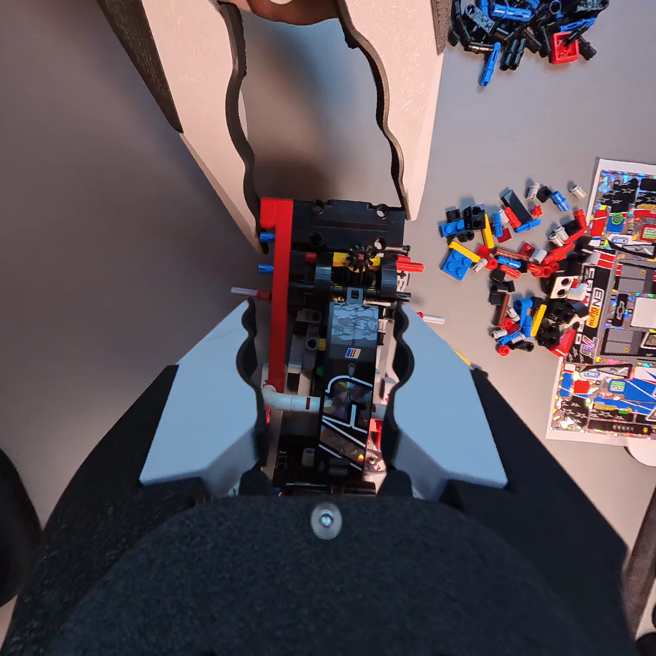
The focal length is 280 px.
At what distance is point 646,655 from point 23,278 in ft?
1.809

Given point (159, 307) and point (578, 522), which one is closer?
point (578, 522)

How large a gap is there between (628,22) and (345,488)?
0.343 m

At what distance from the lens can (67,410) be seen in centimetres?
18.1

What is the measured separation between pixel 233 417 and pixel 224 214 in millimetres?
148

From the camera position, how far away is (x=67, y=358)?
178 mm

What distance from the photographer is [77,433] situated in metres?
0.183

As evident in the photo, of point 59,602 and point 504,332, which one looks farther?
point 504,332

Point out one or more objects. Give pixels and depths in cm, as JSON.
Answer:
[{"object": "shiny sticker sheet", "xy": [621, 319], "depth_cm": 20.3}]

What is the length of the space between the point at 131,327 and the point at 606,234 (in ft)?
1.098

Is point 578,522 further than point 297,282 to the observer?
No

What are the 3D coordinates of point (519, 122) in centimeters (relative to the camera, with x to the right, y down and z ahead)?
(12.9, -13.9, 18.5)

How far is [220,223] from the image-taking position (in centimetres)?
17.7

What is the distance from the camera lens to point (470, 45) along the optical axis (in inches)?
6.80

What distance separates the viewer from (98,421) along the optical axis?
0.603ft

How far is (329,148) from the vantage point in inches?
7.00

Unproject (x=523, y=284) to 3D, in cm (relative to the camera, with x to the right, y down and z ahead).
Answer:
(14.0, -3.1, 19.8)

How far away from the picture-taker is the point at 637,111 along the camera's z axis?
0.624ft
